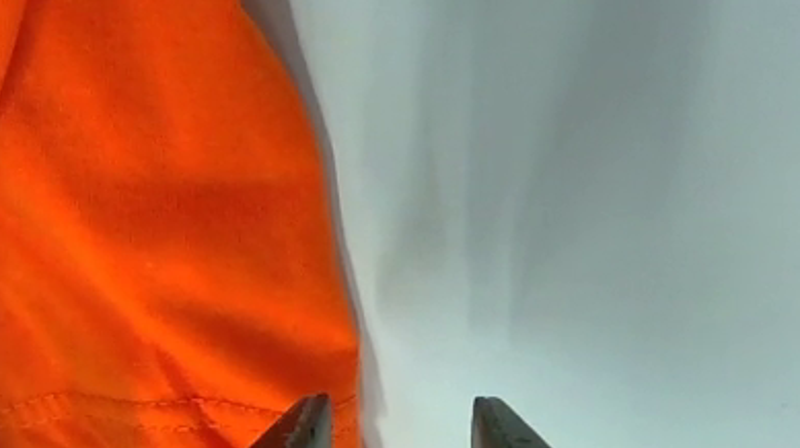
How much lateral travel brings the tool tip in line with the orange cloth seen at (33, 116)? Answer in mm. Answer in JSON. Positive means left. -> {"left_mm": 66}
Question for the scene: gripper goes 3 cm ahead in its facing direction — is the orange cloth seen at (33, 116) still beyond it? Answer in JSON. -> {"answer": true}
